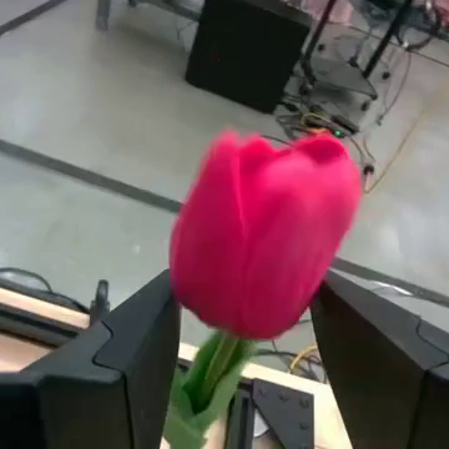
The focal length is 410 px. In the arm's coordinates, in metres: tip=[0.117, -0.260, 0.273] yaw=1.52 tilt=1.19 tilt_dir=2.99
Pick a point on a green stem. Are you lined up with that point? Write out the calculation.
Green stem: pixel (218, 362)
Going straight down, the gripper lands at: (256, 290)
Offset right in the image ≈ -0.007 m
Offset up in the image ≈ -0.016 m
Image right, in the arm's axes = (cos(yaw), sin(yaw)) = (cos(1.52), sin(1.52)) = (0.051, 0.999)
Image up, in the arm's axes = (-sin(yaw), cos(yaw)) = (-0.999, 0.051)
Move = offset right × image right + offset up × image up = -0.007 × (0.051, 0.999) + (-0.016) × (-0.999, 0.051) = (0.016, -0.008) m
Target = tip + move = (0.117, -0.260) + (0.016, -0.008) = (0.133, -0.268) m
Length of the move = √(0.016² + (-0.008)²) = 0.018 m
Lined up (within 0.02 m)? 0.018 < 0.02, so yes
